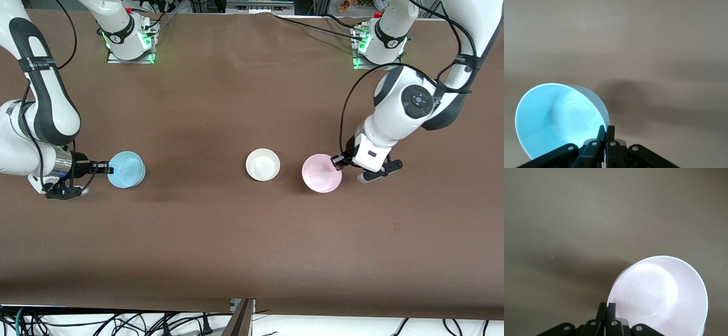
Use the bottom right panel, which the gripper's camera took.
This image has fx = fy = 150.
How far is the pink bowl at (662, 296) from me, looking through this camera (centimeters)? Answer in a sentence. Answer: The depth of the pink bowl at (662, 296) is 20.7cm.
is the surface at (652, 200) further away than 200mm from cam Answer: Yes.
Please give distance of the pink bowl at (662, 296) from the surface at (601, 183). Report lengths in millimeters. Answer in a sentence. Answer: Measured in 3D, the distance from the pink bowl at (662, 296) to the surface at (601, 183) is 238mm.
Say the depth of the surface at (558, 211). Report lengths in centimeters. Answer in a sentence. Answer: From where the picture was taken, the surface at (558, 211) is about 29.4cm away.
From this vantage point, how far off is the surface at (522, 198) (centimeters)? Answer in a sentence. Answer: The surface at (522, 198) appears at a camera distance of 28.0cm.
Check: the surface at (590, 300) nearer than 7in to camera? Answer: No.
